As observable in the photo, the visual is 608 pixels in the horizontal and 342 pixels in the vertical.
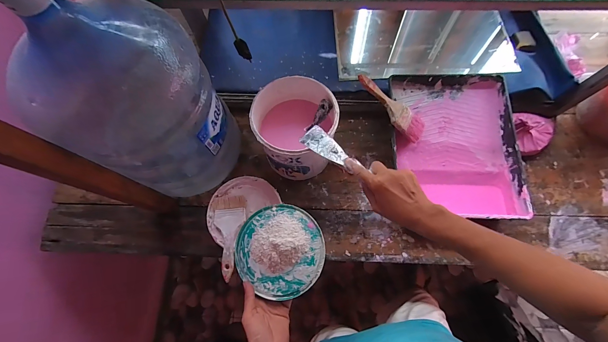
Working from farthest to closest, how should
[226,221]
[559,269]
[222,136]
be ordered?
[226,221], [222,136], [559,269]

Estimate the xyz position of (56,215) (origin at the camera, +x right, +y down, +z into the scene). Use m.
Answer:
(-0.629, 0.114, 0.665)

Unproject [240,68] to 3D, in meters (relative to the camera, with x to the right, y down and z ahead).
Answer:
(-0.187, -0.299, 0.764)

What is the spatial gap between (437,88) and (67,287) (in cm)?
135.9

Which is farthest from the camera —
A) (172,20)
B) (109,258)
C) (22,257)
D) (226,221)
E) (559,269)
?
(109,258)

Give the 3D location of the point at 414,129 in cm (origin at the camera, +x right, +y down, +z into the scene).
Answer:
(26.3, -10.0, 62.3)

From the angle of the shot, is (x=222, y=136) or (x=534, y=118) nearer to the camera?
(x=222, y=136)

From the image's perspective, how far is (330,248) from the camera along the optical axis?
621 mm

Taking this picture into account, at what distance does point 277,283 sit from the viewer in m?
0.457

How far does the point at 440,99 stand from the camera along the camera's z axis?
0.672 m

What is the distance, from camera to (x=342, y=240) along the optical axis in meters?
0.627

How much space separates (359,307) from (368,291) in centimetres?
7.9

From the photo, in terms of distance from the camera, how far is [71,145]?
0.368 meters

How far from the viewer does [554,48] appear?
71.5 centimetres

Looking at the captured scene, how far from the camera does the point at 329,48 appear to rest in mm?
776

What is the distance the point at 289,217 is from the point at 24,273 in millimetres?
918

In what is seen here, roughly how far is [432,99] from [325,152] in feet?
1.214

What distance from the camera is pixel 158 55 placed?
36.3 centimetres

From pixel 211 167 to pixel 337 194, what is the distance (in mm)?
314

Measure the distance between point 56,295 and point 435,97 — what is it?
1.341 m

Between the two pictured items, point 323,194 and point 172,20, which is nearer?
point 172,20

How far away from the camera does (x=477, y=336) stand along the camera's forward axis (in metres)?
1.199

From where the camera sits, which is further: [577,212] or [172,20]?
[577,212]
